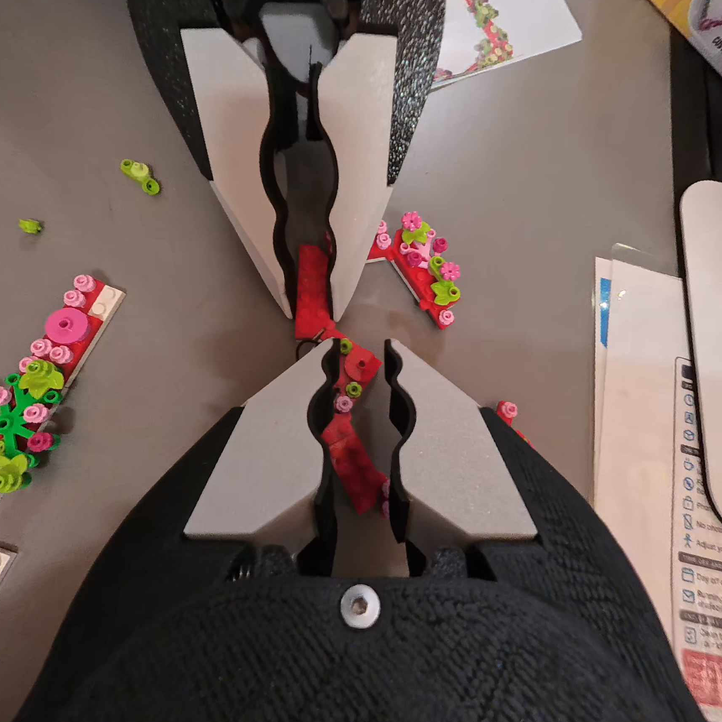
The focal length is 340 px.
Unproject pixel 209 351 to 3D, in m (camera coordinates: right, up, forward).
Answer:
(-0.072, 0.004, 0.162)

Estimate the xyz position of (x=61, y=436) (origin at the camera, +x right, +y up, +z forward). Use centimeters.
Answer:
(-12.8, -3.2, 14.4)

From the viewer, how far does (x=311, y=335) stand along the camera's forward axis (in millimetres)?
161

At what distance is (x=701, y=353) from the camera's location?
0.650ft

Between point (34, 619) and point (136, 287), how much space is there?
5.53 inches

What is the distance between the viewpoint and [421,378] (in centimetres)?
10.7

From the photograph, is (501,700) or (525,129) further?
(525,129)

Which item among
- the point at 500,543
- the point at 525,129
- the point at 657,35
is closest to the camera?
the point at 500,543

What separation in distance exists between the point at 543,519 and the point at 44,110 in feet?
0.907

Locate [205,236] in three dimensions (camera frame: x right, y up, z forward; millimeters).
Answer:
(-79, 63, 175)

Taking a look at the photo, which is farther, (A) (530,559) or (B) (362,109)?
(B) (362,109)

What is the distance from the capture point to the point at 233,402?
0.158 m

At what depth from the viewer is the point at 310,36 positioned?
0.121 meters

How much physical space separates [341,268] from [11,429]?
0.474 feet

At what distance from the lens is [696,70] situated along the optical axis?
0.261 m

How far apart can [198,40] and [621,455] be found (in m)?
0.252

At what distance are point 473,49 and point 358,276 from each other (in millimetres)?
199

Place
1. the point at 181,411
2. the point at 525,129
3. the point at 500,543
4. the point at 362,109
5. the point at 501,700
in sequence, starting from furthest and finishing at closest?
1. the point at 525,129
2. the point at 181,411
3. the point at 362,109
4. the point at 500,543
5. the point at 501,700

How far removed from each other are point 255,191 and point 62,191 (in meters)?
0.115

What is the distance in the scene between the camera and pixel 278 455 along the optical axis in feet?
0.263

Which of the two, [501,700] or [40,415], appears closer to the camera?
[501,700]

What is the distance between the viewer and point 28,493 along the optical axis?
13.7cm

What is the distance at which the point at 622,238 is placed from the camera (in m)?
0.214
